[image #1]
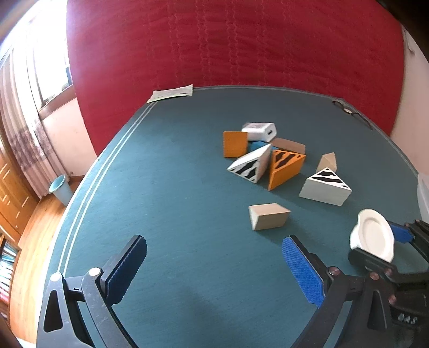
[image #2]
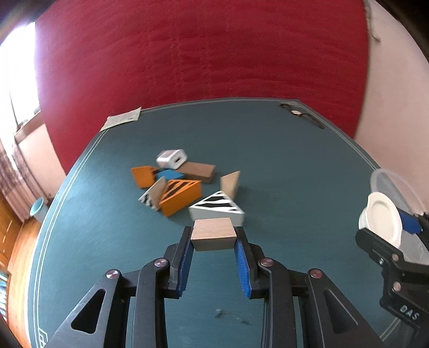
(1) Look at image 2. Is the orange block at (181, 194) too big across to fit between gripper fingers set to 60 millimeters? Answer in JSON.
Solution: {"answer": false}
